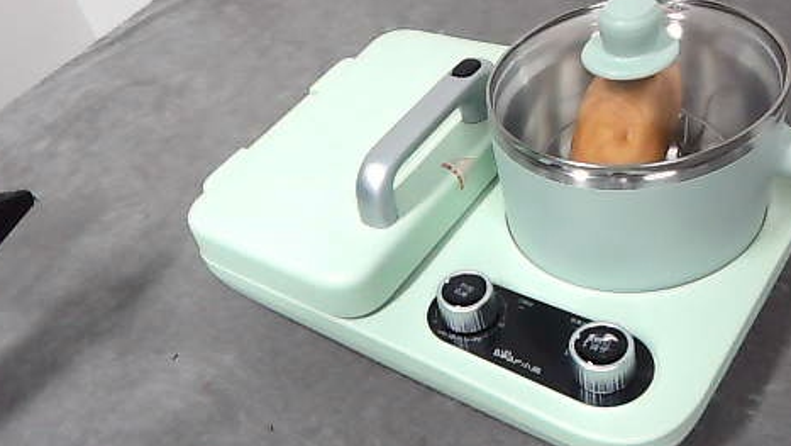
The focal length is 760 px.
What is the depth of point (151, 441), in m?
0.510
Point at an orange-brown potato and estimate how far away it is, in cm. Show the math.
Pixel: (625, 128)
Endpoints: (578, 114), (678, 114)
Size in the image = 678 − 578 = 100 px
True size ≈ 5.5 cm
Distance = focal length × true size ÷ size in the image = 760 × 5.5 ÷ 100 = 41.8 cm
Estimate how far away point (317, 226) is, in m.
0.481
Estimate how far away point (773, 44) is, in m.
0.406
